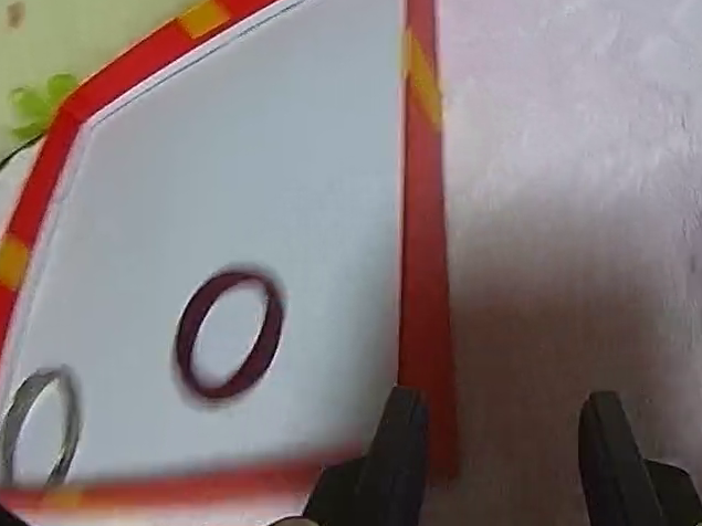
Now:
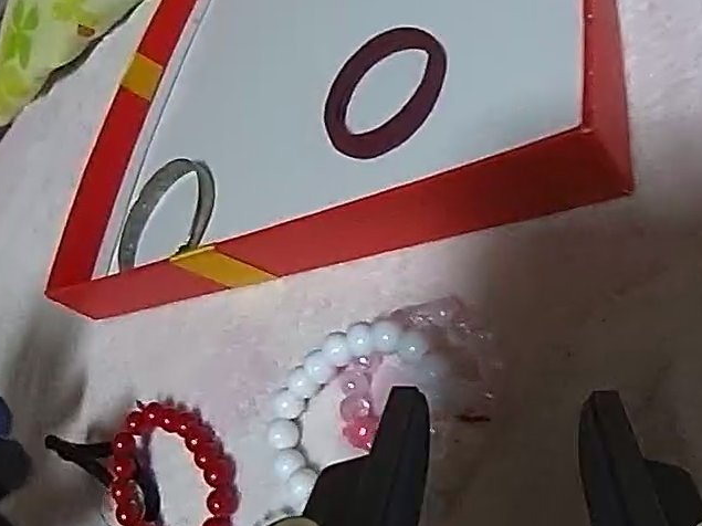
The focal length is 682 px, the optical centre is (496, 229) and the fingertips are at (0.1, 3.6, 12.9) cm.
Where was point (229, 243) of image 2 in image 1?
[93, 497]
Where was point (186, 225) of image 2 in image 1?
[57, 443]
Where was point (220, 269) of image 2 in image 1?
[89, 506]
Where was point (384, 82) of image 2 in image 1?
[227, 323]
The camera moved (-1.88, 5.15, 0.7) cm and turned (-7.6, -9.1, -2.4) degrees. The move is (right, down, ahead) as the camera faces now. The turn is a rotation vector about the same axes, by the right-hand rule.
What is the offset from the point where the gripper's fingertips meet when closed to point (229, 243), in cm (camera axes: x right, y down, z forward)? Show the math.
In image 1: (93, 497)
Lens distortion: too large to triangulate
Depth ≈ 20.2 cm
Right of the camera ≈ -8.4 cm
Down from the camera ≈ 0.4 cm
Offset = (right, down, depth) - fingertips = (-8.4, 0.4, 20.2) - (0.1, 3.6, 12.9) = (-8.5, -3.2, 7.3) cm
If I closed now, would that point be between the fingertips? no
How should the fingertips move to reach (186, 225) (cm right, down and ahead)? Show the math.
In image 1: (57, 443)
Lens distortion: too large to triangulate
Depth ≈ 26.8 cm
Right of the camera ≈ -13.2 cm
Down from the camera ≈ -0.1 cm
Offset = (right, down, depth) - fingertips = (-13.2, -0.1, 26.8) - (0.1, 3.6, 12.9) = (-13.3, -3.7, 13.9) cm
If I closed now, would that point be between the fingertips? no
